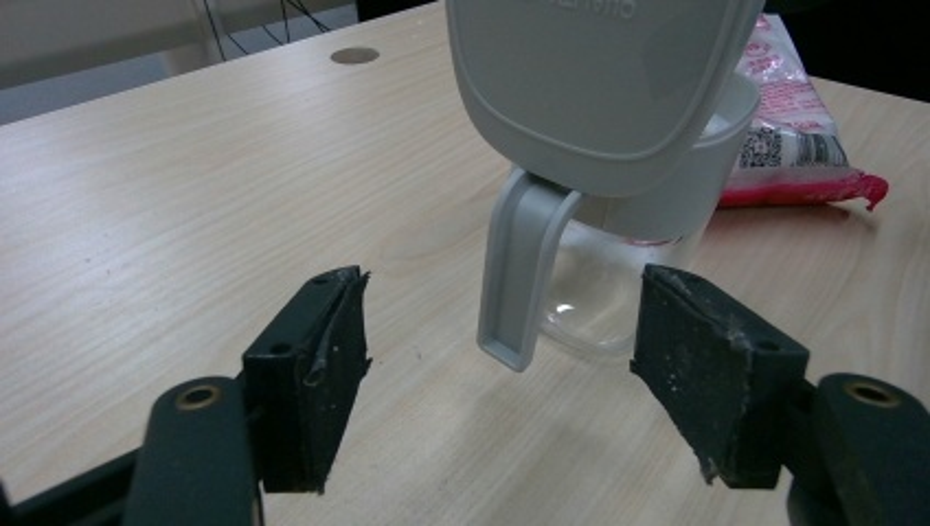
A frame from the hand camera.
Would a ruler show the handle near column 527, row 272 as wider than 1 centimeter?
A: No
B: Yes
B
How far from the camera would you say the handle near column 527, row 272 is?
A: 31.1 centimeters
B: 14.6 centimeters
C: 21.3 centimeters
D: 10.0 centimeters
B
